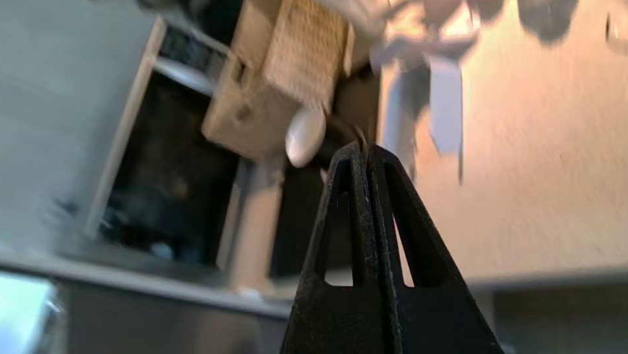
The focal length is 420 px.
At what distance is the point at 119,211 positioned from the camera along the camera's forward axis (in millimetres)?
842

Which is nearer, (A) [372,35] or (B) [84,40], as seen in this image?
(A) [372,35]

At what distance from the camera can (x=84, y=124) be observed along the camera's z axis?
129.7 centimetres

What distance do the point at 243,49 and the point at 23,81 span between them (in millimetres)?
703

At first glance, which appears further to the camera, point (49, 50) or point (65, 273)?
point (49, 50)

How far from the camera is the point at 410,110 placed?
604mm

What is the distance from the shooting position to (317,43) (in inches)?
31.37

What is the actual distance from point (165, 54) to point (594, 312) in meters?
1.24

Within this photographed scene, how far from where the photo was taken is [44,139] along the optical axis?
4.032 ft

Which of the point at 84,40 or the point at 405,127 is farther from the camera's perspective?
the point at 84,40

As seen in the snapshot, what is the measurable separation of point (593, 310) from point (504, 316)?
257 millimetres

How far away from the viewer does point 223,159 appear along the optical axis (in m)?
0.99

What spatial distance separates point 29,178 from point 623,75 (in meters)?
1.35

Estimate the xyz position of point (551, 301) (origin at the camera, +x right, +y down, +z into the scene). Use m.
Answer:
(0.673, 0.352, 1.179)

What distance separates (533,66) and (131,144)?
73.4 cm

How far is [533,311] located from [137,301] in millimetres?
1080

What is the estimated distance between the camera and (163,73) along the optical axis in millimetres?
921

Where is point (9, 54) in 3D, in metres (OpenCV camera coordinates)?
(-0.867, -0.347, 1.217)

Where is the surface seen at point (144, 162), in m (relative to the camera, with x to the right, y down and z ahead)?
(-0.348, -0.030, 0.878)

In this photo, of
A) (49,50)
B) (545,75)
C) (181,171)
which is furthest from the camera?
(49,50)

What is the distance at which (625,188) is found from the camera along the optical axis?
35.9 centimetres

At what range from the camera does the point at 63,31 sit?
1.31m

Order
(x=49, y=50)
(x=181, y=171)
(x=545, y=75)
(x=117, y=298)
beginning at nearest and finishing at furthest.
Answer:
(x=545, y=75) → (x=117, y=298) → (x=181, y=171) → (x=49, y=50)
